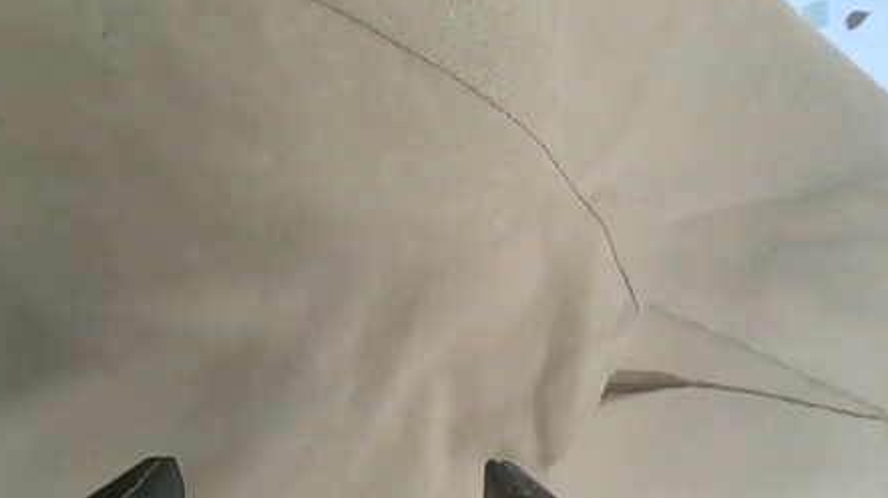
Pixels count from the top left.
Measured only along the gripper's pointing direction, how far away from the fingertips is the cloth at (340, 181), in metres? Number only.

0.076

